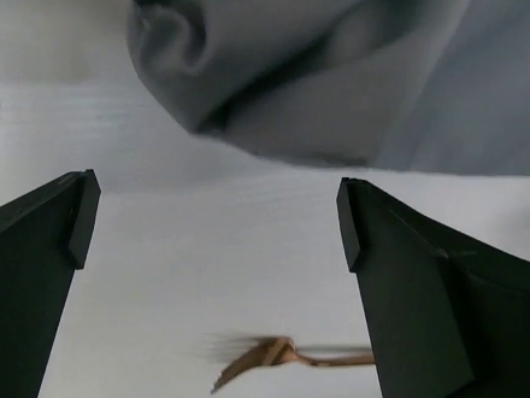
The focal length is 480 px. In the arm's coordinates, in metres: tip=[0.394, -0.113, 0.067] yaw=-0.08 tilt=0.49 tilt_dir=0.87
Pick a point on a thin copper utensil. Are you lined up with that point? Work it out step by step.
Thin copper utensil: pixel (272, 351)
Where the gripper would land: (182, 118)
Gap right in the picture ~ 0.049 m
Gap up in the picture ~ -0.169 m
Picture right, in the arm's axes = (cos(yaw), sin(yaw)) = (cos(-0.08), sin(-0.08)) = (0.997, -0.080)
Picture up, in the arm's axes = (-sin(yaw), cos(yaw)) = (0.080, 0.997)
Move = gap right * picture right + gap up * picture up = 0.049 * (0.997, -0.080) + (-0.169) * (0.080, 0.997) = (0.035, -0.172) m
New position = tip + move = (0.394, -0.113) + (0.035, -0.172) = (0.429, -0.285) m
Distance to move = sqrt(0.035**2 + (-0.172)**2) = 0.176 m
Lined up (within 0.02 m)? 0.176 >= 0.02, so no
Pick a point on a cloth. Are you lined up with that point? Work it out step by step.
Cloth: pixel (408, 13)
Where the gripper would land: (182, 118)
Gap right in the picture ~ 0.078 m
Gap up in the picture ~ 0.043 m
Picture right, in the arm's axes = (cos(yaw), sin(yaw)) = (cos(-0.08), sin(-0.08)) = (0.997, -0.080)
Picture up, in the arm's axes = (-sin(yaw), cos(yaw)) = (0.080, 0.997)
Move = gap right * picture right + gap up * picture up = 0.078 * (0.997, -0.080) + 0.043 * (0.080, 0.997) = (0.081, 0.037) m
New position = tip + move = (0.394, -0.113) + (0.081, 0.037) = (0.475, -0.076) m
Distance to move = sqrt(0.081**2 + 0.037**2) = 0.089 m
Lined up (within 0.02 m)? 0.089 >= 0.02, so no
